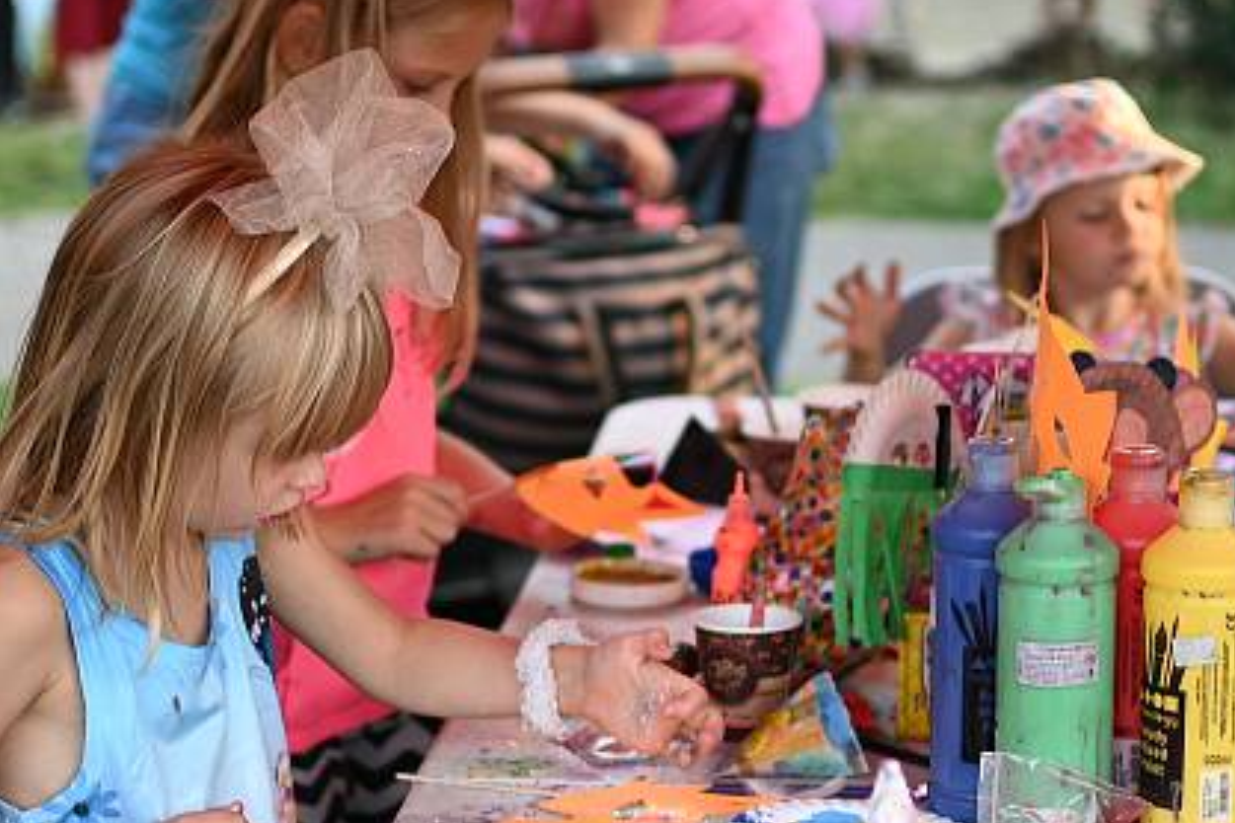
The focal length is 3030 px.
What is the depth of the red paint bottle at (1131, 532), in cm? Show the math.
Endpoints: (1165, 459), (1114, 782)
Physical size ≈ 25.9 cm
Size in the image = √((1165 - 1114)² + (782 - 459)²) = 327 px
Depth = focal length × physical size / size in the image = 3030 × 25.9 / 327 = 240.0 cm
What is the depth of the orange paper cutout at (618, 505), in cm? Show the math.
Endpoints: (515, 483), (699, 512)
Physical size ≈ 21.4 cm
Size in the image = √((699 - 515)² + (512 - 483)²) = 186 px
Depth = focal length × physical size / size in the image = 3030 × 21.4 / 186 = 348.6 cm
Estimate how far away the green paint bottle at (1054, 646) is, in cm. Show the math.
Endpoints: (1060, 471), (1052, 767)
Physical size ≈ 22.3 cm
Size in the image = √((1060 - 1052)² + (767 - 471)²) = 296 px
Depth = focal length × physical size / size in the image = 3030 × 22.3 / 296 = 228.3 cm
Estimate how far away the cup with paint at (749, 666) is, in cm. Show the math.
Endpoints: (746, 603), (746, 729)
Physical size ≈ 11.3 cm
Size in the image = 729 - 603 = 126 px
Depth = focal length × physical size / size in the image = 3030 × 11.3 / 126 = 271.7 cm
